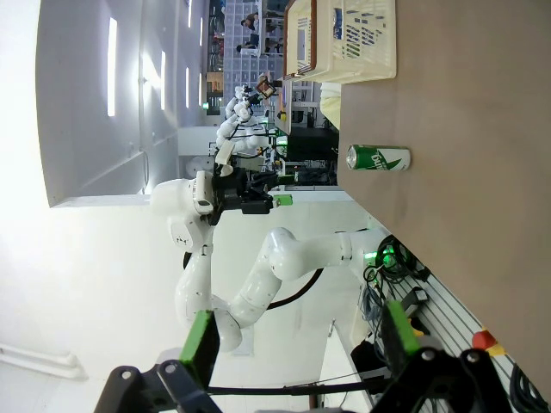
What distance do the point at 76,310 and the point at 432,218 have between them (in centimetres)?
239.3

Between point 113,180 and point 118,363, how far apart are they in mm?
1709

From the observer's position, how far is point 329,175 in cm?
342.0

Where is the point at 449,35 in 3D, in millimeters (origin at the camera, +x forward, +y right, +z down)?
(412, 288, -301)

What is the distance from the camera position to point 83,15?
5.946 feet

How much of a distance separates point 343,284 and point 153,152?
123.04 inches

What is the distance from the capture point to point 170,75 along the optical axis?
439.4 cm

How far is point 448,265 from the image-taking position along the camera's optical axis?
1.576ft

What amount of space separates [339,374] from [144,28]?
408.8 centimetres

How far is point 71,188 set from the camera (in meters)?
1.984

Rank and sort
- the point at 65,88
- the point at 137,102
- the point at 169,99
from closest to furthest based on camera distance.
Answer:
1. the point at 65,88
2. the point at 137,102
3. the point at 169,99

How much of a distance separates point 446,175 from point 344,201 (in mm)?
1424

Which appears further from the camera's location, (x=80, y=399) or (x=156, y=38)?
(x=156, y=38)

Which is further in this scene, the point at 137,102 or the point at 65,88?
the point at 137,102

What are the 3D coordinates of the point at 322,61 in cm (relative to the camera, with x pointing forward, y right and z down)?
(57.1, 8.5, -30.4)

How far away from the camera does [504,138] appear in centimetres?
33.8

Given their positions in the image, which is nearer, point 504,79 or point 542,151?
point 542,151

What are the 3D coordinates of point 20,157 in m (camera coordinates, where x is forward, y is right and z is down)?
(1.533, -1.720, -0.374)

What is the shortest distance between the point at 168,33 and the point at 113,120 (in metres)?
2.223

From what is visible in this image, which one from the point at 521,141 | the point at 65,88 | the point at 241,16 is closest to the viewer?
the point at 521,141

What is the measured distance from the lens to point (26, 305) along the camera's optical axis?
185.4 cm

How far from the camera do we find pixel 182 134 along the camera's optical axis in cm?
511.8

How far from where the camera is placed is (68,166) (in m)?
1.937
